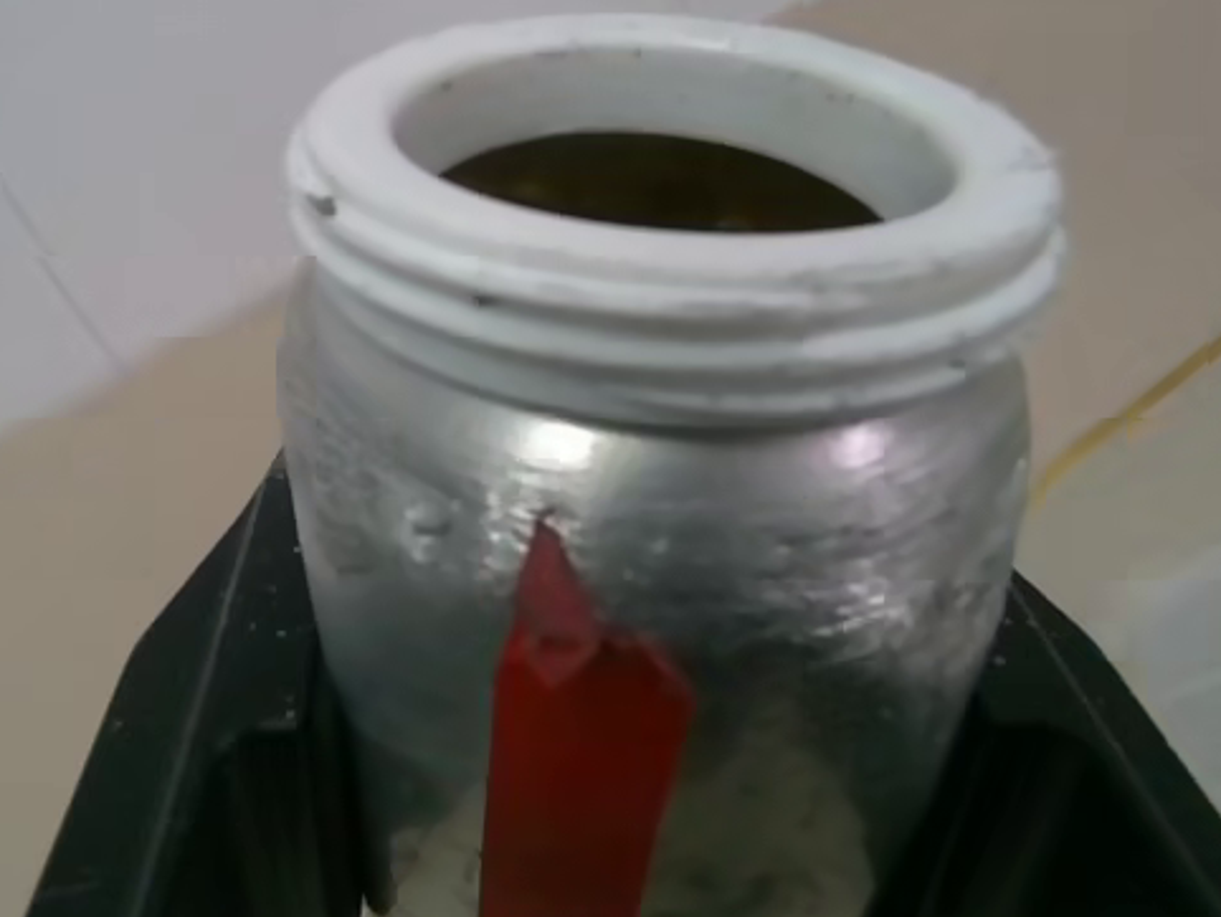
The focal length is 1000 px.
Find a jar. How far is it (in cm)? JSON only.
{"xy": [763, 429], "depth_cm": 5.3}
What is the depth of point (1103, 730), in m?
0.061
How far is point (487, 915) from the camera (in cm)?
6.2
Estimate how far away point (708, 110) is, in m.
0.066
